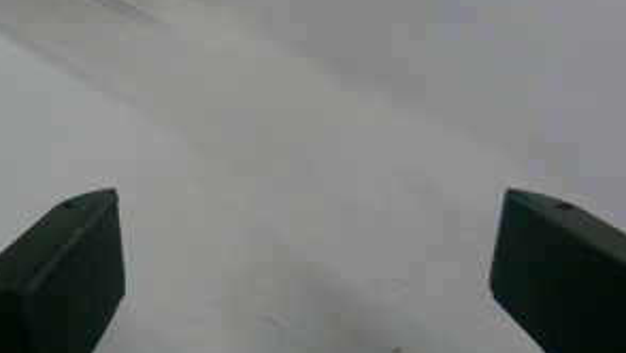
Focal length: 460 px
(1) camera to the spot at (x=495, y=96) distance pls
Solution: 18.5 centimeters
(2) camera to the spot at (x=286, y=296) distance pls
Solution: 13.5 centimeters
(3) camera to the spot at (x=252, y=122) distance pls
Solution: 16.3 centimeters
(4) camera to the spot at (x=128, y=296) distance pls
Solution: 12.8 centimeters
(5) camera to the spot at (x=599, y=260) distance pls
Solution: 7.5 centimeters
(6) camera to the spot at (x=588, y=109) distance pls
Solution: 18.9 centimeters
